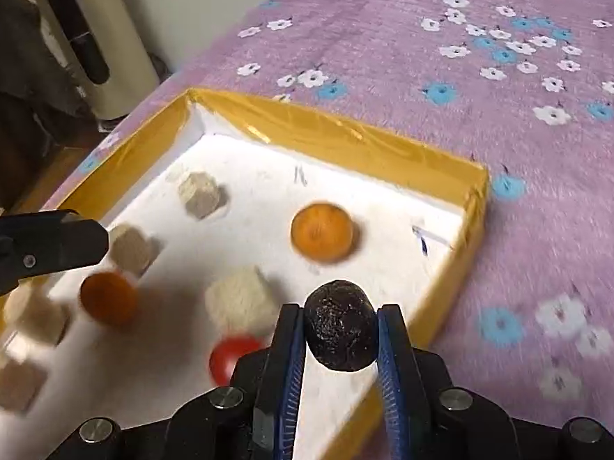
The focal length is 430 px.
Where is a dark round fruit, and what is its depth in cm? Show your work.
Position in the image: (340, 318)
Edges: (340, 280), (340, 370)
Span in the image = 370 - 280 = 90 px
Physical span ≈ 2.6 cm
Distance = focal length · physical span / span in the image = 430 · 2.6 / 90 = 12.4 cm
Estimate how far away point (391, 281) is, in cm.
20.6
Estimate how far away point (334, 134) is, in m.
0.242
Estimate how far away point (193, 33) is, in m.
1.729
